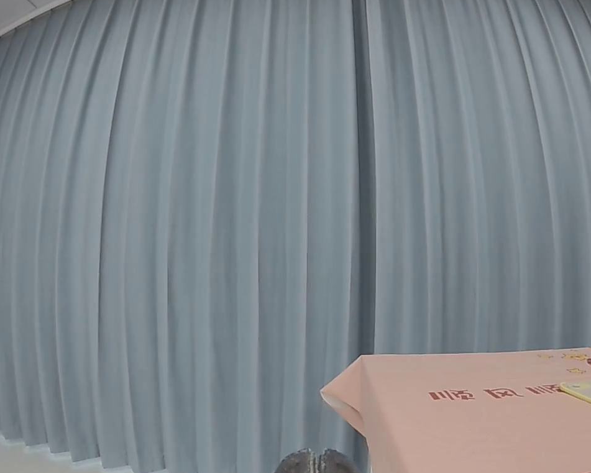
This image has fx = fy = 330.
Query: From where this photo was taken, how far away is the surface at x=214, y=80?
Result: About 4.8 ft
Query: Based on this photo, what's the distance between the surface at x=261, y=214 and the surface at x=59, y=93?
Result: About 4.7 ft
Query: From this vantage point, how far off is the surface at x=261, y=214?
Result: About 4.4 ft
Query: camera to the surface at x=59, y=93 distance pls
Result: About 5.1 ft
